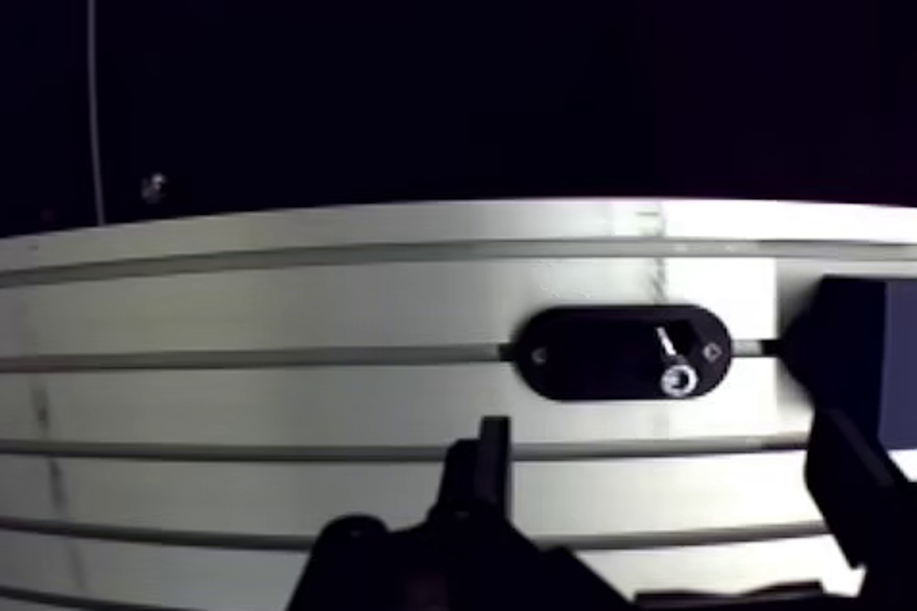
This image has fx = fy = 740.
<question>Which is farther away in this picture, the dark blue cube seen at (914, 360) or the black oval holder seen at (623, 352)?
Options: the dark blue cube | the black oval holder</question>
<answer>the black oval holder</answer>
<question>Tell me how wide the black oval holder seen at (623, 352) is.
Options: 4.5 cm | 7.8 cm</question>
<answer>4.5 cm</answer>
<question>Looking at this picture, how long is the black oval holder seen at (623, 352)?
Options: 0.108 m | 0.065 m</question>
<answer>0.108 m</answer>
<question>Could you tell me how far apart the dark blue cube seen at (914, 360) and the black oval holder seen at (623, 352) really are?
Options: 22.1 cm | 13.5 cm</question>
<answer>13.5 cm</answer>
